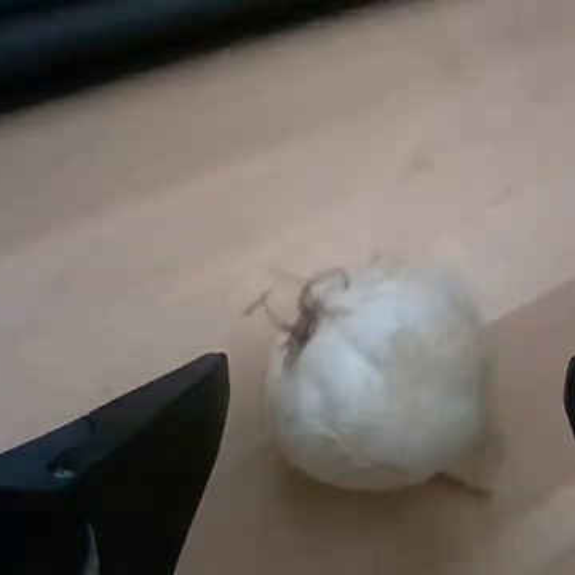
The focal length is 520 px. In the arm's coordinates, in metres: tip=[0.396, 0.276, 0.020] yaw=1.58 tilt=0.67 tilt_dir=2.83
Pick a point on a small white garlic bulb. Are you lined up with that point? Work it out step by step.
Small white garlic bulb: pixel (379, 376)
Spot straight below the gripper: (384, 382)
Offset right in the image ≈ -0.006 m
Offset up in the image ≈ 0.000 m
Image right, in the arm's axes = (cos(yaw), sin(yaw)) = (cos(1.58), sin(1.58)) = (-0.009, 1.000)
Image up, in the arm's axes = (-sin(yaw), cos(yaw)) = (-1.000, -0.009)
Move = offset right × image right + offset up × image up = -0.006 × (-0.009, 1.000) + 0.000 × (-1.000, -0.009) = (0.000, -0.006) m
Goal = tip + move = (0.396, 0.276) + (0.000, -0.006) = (0.396, 0.270) m
Distance to move = √(0.000² + (-0.006)²) = 0.006 m
Lined up (within 0.02 m)? 0.006 < 0.02, so yes
